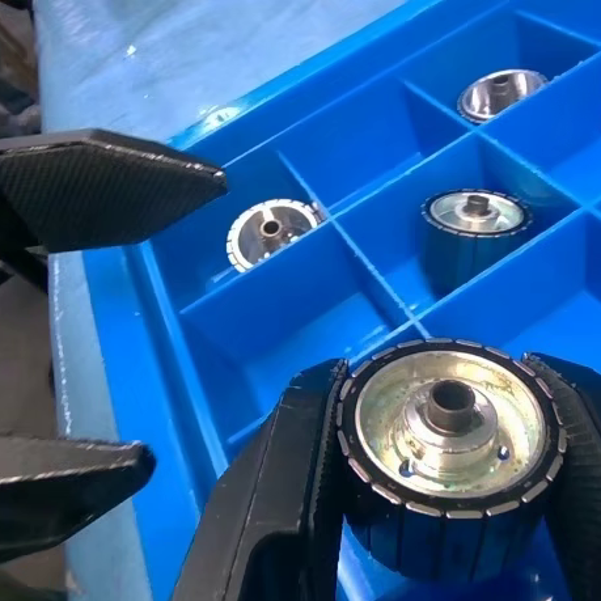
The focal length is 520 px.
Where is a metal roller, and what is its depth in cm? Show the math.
Location: (452, 437)
Endpoints: (451, 341), (451, 579)
Size in the image = 579 - 341 = 238 px
Actual size: about 3.7 cm
Distance = focal length * actual size / size in the image = 520 * 3.7 / 238 = 8.1 cm
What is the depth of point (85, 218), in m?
0.119
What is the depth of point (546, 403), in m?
0.080
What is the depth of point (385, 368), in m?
0.086
